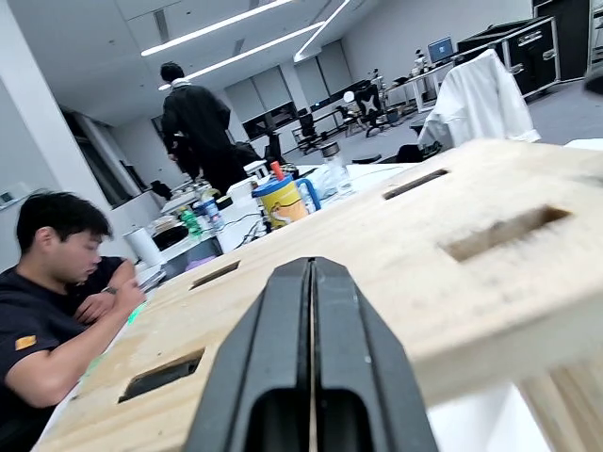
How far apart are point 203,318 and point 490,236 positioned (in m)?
0.13

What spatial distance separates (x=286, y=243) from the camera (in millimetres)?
176

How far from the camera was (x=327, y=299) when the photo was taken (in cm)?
7.3

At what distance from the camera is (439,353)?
0.08 m

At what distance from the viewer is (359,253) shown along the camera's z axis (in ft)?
0.43

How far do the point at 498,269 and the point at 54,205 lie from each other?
1074mm

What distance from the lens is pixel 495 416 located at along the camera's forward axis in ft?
0.85

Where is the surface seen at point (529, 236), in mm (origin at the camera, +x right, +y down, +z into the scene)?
(74, -3, 96)

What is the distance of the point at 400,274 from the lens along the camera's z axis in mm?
106

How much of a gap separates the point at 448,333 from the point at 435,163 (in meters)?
0.15

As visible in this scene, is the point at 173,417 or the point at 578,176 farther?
the point at 578,176

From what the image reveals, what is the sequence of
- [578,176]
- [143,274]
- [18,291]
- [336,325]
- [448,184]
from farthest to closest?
1. [143,274]
2. [18,291]
3. [448,184]
4. [578,176]
5. [336,325]

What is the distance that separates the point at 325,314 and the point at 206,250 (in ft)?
3.58

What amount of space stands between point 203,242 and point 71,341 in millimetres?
581

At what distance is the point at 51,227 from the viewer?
2.642ft

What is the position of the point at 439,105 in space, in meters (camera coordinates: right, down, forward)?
(0.608, -0.651, 1.321)

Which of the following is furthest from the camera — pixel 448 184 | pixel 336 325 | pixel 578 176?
pixel 448 184

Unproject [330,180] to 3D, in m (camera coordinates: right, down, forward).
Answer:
(0.081, -0.242, 1.032)

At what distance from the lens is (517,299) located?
78 mm

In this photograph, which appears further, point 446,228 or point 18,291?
point 18,291

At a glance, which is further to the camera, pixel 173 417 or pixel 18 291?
pixel 18 291

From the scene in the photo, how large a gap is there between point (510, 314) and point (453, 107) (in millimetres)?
1508

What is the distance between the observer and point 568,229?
9.1 cm
